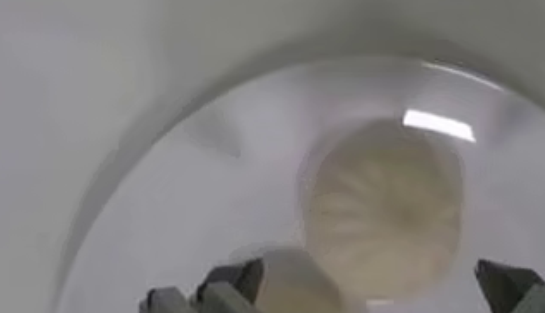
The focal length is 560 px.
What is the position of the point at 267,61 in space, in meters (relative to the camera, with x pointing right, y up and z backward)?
(-0.002, 0.050, -0.296)

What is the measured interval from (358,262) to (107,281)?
0.399ft

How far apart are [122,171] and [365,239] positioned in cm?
12.8

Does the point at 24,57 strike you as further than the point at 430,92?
Yes

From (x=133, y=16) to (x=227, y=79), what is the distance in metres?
0.058

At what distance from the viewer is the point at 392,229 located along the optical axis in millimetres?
289

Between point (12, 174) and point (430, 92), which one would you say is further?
point (12, 174)

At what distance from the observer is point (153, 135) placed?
296 mm

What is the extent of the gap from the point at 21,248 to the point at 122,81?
0.096 m

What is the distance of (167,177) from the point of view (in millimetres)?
270

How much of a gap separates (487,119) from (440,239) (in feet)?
0.223

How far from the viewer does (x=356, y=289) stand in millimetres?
289

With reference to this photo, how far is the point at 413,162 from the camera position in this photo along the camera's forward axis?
28.2cm

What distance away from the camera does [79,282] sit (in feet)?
0.903

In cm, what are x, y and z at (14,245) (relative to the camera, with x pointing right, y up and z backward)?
(-12.5, -4.3, -29.6)

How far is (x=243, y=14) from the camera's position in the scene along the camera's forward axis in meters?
0.296

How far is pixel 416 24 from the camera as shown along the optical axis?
29.5 centimetres

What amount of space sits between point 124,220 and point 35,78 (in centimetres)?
8.9

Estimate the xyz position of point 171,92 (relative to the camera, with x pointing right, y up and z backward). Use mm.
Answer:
(-51, 33, -296)

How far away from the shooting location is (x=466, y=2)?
0.967 ft
